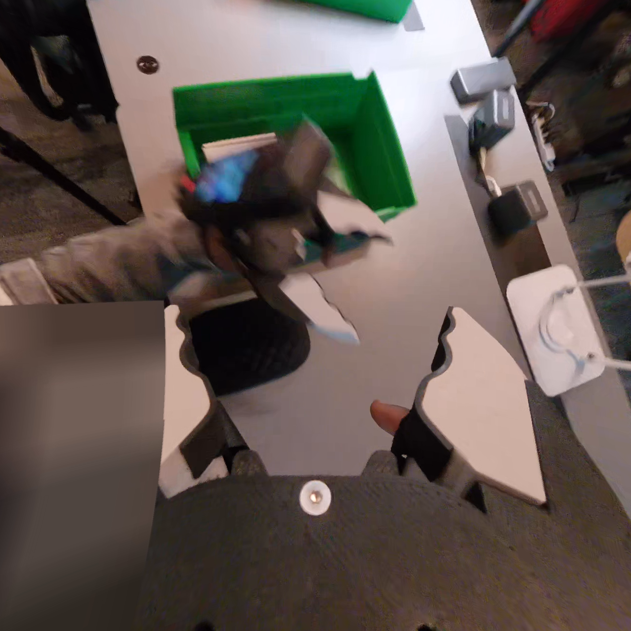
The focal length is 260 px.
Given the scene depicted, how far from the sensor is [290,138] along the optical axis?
4.39 inches

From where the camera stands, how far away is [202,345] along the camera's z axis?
381mm

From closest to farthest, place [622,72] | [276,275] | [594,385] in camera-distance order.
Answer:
[276,275], [594,385], [622,72]

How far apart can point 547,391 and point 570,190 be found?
167.5 centimetres

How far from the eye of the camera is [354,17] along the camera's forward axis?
52.5 centimetres

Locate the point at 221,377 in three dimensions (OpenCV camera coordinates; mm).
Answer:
(-136, 90, 382)

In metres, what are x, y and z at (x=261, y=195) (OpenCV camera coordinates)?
(-0.024, -0.055, 0.120)

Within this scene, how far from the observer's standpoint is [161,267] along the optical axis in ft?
0.816

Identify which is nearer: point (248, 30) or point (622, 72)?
point (248, 30)

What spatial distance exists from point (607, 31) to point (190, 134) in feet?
9.177

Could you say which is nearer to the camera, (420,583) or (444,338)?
(420,583)

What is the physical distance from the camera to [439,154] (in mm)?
508

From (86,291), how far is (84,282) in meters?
0.010

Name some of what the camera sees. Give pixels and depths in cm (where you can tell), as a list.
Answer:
- green bin (375, 136): 41.1 cm
- white mailer box (239, 143)

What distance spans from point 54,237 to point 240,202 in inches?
53.58

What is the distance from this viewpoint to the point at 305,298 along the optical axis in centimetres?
21.4

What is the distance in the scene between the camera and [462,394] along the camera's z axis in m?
0.076

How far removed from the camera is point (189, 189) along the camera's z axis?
17.2 cm
